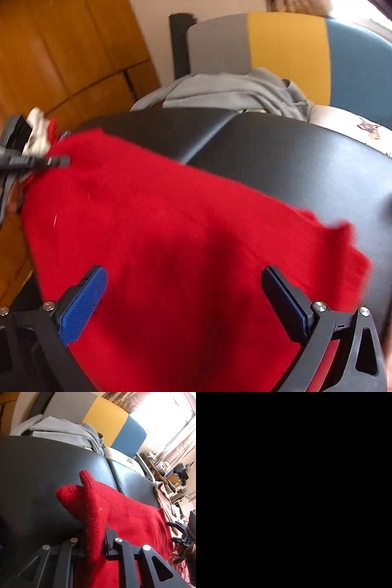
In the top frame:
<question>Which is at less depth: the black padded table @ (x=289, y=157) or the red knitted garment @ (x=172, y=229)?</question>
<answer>The red knitted garment is closer.</answer>
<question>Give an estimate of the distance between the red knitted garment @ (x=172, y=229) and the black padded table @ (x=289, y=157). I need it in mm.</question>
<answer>roughly 205 millimetres</answer>
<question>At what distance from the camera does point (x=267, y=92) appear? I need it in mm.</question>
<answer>The camera is 593 millimetres from point (x=267, y=92).</answer>
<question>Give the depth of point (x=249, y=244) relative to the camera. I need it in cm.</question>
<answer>Somewhere near 15.8 centimetres.</answer>
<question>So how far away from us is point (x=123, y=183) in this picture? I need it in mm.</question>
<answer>233 millimetres from the camera.</answer>
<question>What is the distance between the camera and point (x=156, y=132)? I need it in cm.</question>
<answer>37.7 centimetres, roughly.</answer>
